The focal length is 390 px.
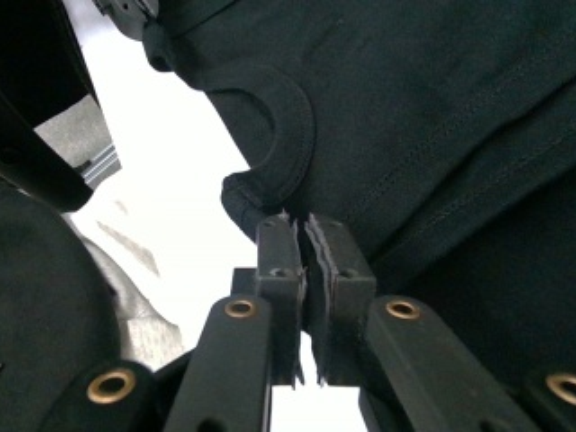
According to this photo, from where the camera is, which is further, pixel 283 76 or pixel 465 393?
pixel 283 76

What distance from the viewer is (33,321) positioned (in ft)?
0.82

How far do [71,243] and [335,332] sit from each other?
0.26 metres

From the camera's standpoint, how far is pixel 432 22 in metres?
0.16

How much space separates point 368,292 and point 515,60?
9.1 cm

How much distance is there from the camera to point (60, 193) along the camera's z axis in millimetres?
457

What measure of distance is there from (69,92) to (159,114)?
1.14 metres

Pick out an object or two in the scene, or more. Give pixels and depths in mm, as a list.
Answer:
- garment (463,117): 122 mm

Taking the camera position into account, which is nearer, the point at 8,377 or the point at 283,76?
the point at 283,76

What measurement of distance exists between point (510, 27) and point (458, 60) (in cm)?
1.7

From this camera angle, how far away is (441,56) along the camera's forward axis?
145 millimetres

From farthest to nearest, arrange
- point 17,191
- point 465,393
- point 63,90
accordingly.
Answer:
point 63,90 > point 17,191 > point 465,393

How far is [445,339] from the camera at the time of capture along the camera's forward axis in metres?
0.06

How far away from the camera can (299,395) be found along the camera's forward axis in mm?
127

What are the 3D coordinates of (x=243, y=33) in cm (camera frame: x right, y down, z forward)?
(-2.4, -10.0, 21.2)

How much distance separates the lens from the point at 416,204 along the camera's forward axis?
4.51 inches

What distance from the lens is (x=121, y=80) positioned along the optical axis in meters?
0.25

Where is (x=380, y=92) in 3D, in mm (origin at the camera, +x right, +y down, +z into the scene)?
(36, -48, 156)
